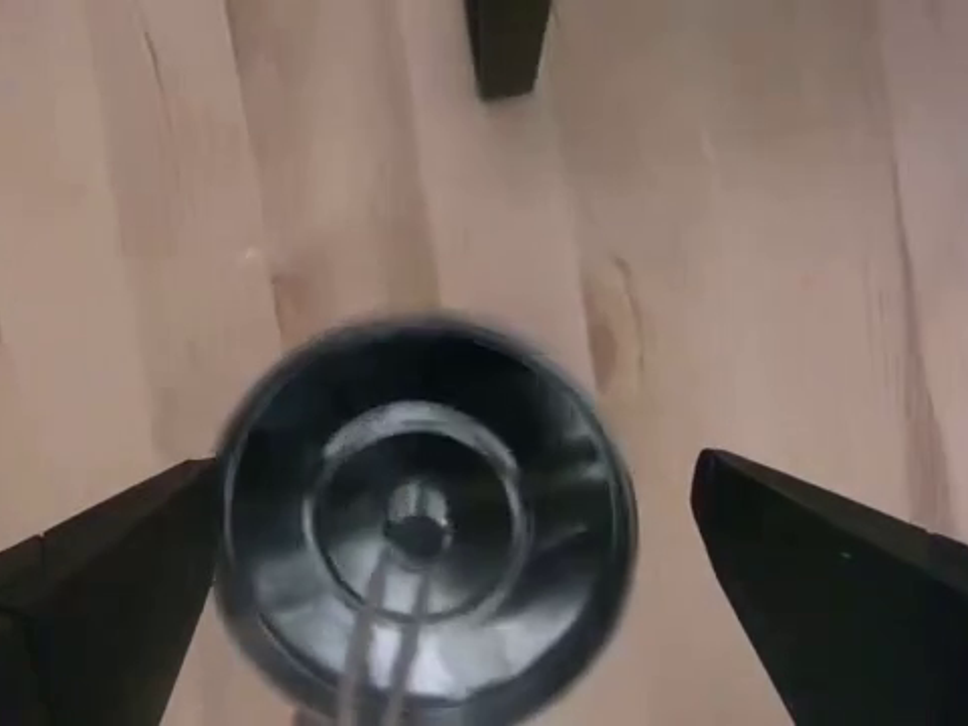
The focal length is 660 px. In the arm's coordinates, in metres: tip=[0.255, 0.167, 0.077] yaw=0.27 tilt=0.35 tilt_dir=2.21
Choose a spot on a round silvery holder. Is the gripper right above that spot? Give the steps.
Round silvery holder: at (430, 535)
Spot straight below the gripper: (470, 463)
Gap right in the image ≈ -0.007 m
Gap up in the image ≈ -0.014 m
Image right, in the arm's axes = (cos(yaw), sin(yaw)) = (cos(0.27), sin(0.27)) = (0.964, 0.267)
Image up, in the arm's axes = (-sin(yaw), cos(yaw)) = (-0.267, 0.964)
Move = gap right · image right + gap up · image up = -0.007 · (0.964, 0.267) + (-0.014) · (-0.267, 0.964) = (-0.003, -0.015) m
Goal = tip + move = (0.255, 0.167) + (-0.003, -0.015) = (0.252, 0.152) m
Length of the move = √((-0.003)² + (-0.015)²) = 0.015 m
Lined up (within 0.02 m)? 0.015 < 0.02, so yes
